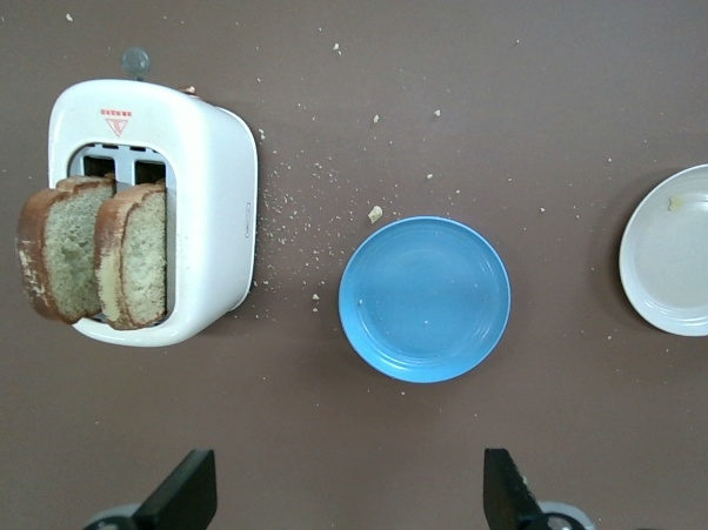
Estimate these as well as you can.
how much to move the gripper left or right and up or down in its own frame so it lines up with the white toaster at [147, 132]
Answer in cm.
Left by 17.3 cm, up by 16.7 cm
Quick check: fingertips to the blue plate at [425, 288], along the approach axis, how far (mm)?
380 mm
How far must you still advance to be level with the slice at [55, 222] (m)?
0.161 m
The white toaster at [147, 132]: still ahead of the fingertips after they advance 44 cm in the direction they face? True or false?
False
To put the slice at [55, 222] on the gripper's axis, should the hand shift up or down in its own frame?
Up
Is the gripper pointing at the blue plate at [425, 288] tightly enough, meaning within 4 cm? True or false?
False
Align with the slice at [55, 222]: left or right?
Left
